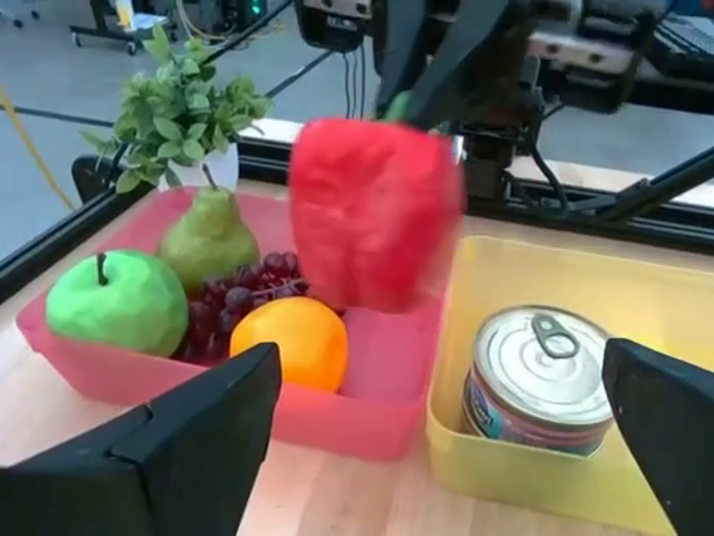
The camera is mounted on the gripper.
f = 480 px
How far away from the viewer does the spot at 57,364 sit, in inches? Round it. 12 inches
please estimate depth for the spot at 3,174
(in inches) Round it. 93 inches
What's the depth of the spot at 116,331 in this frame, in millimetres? 296 millimetres
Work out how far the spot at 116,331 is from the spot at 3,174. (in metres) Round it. 2.58 metres
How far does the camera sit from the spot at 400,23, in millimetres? 216 millimetres
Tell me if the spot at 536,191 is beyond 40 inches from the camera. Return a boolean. false
